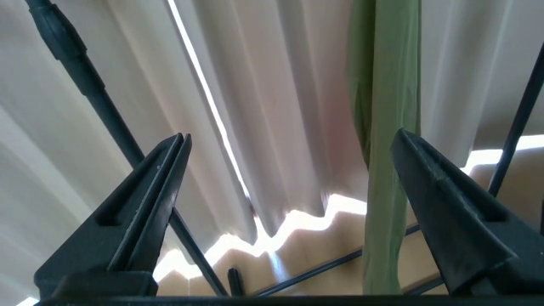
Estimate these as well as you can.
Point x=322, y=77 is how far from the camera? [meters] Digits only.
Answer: 0.606
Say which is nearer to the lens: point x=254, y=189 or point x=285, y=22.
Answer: point x=285, y=22
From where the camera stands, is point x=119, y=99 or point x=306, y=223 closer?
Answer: point x=119, y=99
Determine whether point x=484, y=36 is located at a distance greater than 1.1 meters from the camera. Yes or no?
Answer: no
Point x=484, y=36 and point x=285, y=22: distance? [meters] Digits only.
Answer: 0.472
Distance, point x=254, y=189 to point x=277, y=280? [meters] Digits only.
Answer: 0.282
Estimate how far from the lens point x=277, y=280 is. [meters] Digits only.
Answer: 0.787
